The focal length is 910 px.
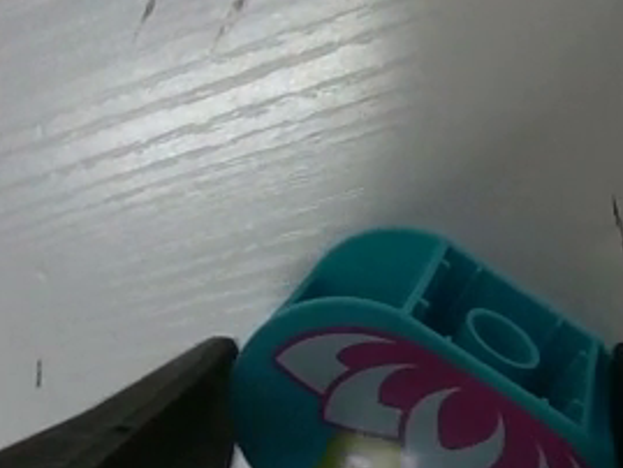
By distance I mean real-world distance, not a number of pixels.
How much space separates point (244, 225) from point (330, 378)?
0.04 metres

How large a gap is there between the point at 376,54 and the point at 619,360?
6.1 cm

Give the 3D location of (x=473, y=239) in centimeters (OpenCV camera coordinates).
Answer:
(2.7, 0.1, 14.8)

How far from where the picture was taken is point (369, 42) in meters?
0.14

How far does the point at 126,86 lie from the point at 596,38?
0.08m

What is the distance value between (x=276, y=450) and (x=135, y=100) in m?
0.07

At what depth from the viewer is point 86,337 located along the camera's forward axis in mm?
180

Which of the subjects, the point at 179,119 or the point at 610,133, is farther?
the point at 179,119

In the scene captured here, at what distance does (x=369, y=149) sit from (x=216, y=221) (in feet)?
0.10

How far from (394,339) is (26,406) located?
9.8 cm

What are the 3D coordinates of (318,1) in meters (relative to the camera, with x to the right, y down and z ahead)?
(0.001, -0.036, 0.144)

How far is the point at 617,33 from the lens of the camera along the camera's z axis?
0.13m

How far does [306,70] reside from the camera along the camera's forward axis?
148 mm

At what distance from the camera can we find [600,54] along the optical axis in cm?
13.2

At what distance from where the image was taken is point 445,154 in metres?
0.14

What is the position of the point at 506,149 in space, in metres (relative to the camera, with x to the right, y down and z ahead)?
(0.031, -0.013, 0.142)

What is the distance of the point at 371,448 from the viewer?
4.88 inches

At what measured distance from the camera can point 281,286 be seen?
163mm

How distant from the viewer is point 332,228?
6.14 inches
